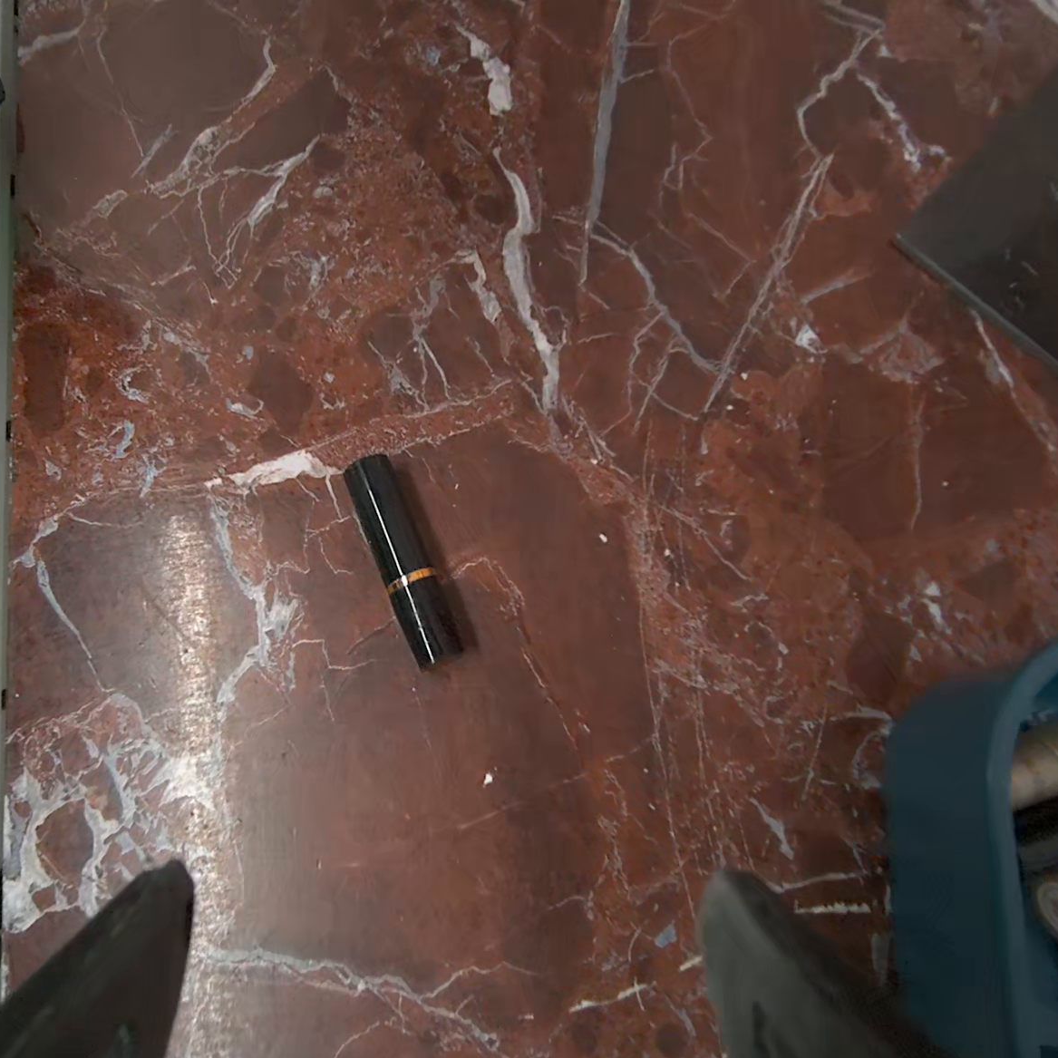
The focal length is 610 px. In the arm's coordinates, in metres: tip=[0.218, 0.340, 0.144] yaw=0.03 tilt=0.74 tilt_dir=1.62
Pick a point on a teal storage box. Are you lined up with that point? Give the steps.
Teal storage box: at (965, 984)
Where the gripper would land if lowered vertically: (451, 804)
Gap right in the image ≈ 0.141 m
Gap up in the image ≈ -0.037 m
Image right, in the arm's axes = (cos(yaw), sin(yaw)) = (cos(0.03), sin(0.03)) = (1.000, 0.030)
Image up, in the arm's axes = (-sin(yaw), cos(yaw)) = (-0.030, 1.000)
Move = gap right * image right + gap up * image up = 0.141 * (1.000, 0.030) + (-0.037) * (-0.030, 1.000) = (0.142, -0.033) m
Target = tip + move = (0.218, 0.340) + (0.142, -0.033) = (0.360, 0.307) m
Distance to move = sqrt(0.142^2 + (-0.033)^2) = 0.146 m
Lined up (within 0.02 m)? 0.146 >= 0.02, so no
